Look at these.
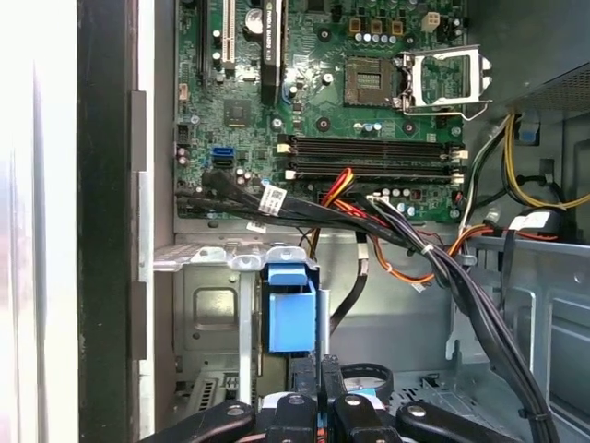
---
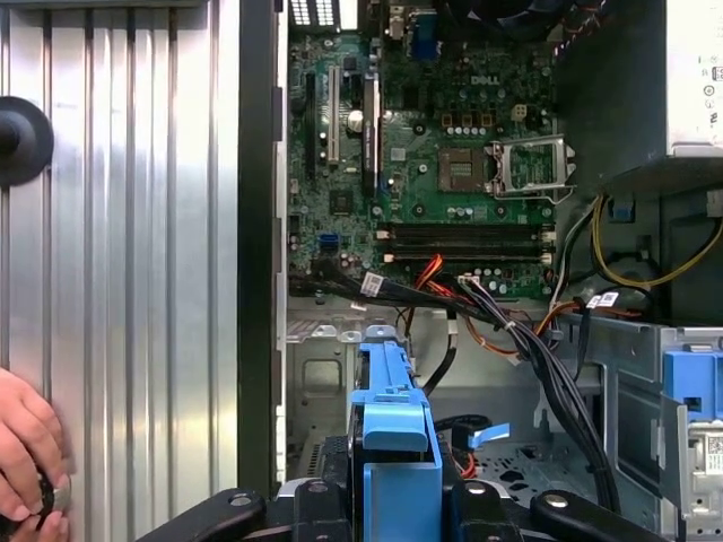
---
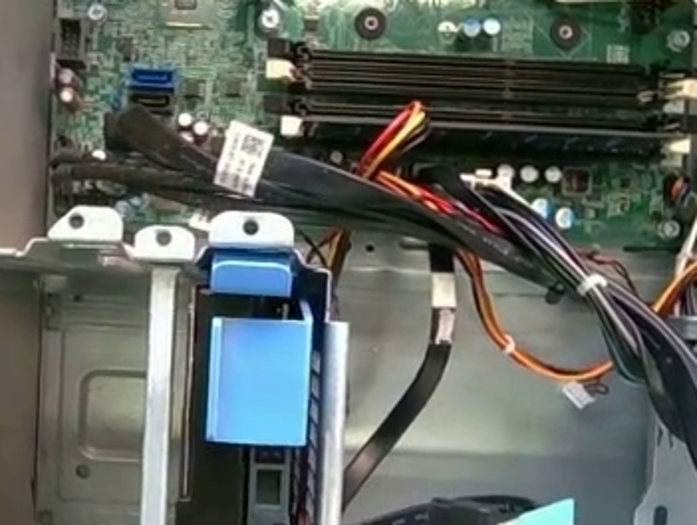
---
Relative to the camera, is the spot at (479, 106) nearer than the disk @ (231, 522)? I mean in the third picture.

no

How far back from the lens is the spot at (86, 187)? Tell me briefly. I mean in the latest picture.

Roughly 28.5 cm from the viewpoint.

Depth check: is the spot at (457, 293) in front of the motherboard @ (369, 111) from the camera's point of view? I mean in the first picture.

yes

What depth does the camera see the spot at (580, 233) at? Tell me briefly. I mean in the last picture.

Around 32.0 cm.

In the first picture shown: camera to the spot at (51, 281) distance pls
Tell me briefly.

Depth: 30.1 cm.

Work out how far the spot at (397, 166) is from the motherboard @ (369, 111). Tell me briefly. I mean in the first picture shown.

Roughly 5.3 cm.

